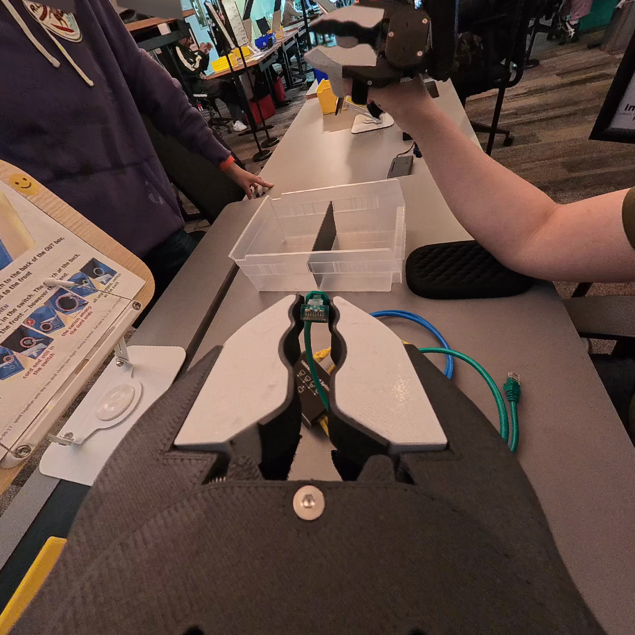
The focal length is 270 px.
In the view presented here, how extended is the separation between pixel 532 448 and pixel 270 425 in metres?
0.34

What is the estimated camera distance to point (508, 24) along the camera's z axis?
1.42m

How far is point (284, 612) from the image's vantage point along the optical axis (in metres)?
0.04

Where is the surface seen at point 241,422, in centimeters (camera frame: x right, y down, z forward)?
(-2.0, 2.7, 6.9)

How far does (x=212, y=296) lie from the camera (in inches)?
22.66

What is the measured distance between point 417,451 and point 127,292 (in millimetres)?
434

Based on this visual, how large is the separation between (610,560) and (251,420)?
351 millimetres

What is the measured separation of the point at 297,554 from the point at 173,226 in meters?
0.83

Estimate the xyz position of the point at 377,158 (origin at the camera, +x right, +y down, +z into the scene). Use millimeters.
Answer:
(201, -530, 886)

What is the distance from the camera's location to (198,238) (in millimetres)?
1095

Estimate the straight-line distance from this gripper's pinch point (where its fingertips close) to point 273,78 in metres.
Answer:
5.81

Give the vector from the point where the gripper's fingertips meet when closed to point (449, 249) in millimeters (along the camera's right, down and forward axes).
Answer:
(234, -110, 326)

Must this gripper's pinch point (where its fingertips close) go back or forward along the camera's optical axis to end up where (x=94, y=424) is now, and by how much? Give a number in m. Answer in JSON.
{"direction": "forward", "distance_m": 0.280}

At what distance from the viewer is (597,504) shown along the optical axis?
245 millimetres

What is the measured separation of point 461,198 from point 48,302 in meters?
0.56

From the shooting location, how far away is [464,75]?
1628 millimetres

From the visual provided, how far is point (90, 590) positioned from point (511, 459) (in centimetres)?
8.2

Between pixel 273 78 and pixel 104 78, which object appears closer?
pixel 104 78

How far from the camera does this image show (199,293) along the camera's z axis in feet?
1.94

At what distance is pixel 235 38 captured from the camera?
2.61 meters

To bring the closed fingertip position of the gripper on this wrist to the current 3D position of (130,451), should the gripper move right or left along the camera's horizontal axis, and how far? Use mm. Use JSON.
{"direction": "left", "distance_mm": 43}

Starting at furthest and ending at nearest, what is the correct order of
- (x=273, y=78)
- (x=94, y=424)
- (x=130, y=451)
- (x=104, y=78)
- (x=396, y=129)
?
(x=273, y=78) → (x=396, y=129) → (x=104, y=78) → (x=94, y=424) → (x=130, y=451)

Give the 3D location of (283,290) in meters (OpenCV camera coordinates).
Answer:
(-0.066, -0.054, 0.526)

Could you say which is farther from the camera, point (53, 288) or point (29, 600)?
point (53, 288)

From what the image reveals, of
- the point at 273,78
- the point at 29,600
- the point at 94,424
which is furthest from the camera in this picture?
the point at 273,78

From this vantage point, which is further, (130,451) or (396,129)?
(396,129)

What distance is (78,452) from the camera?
404 mm
